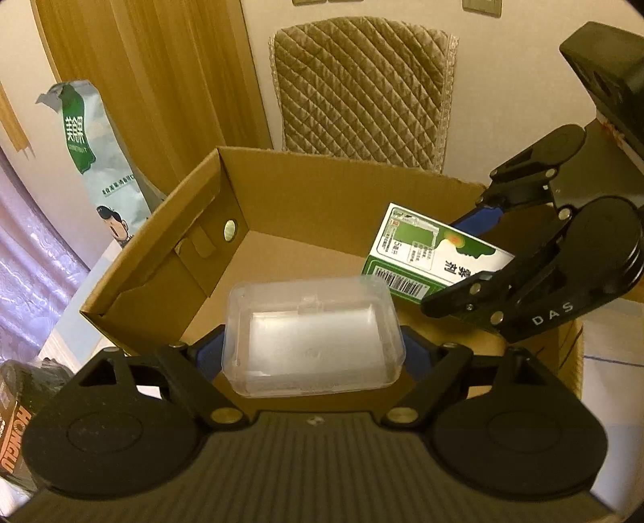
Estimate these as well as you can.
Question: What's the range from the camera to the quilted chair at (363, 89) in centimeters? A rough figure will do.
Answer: Roughly 57cm.

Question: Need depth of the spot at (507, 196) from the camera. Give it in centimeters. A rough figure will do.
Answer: I'd say 16cm.

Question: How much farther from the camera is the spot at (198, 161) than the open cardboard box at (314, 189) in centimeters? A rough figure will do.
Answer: The spot at (198, 161) sits 31cm further back.

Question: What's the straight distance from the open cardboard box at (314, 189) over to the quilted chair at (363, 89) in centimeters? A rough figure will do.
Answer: Best guess: 43cm.

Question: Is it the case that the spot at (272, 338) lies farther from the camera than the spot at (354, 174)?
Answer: No

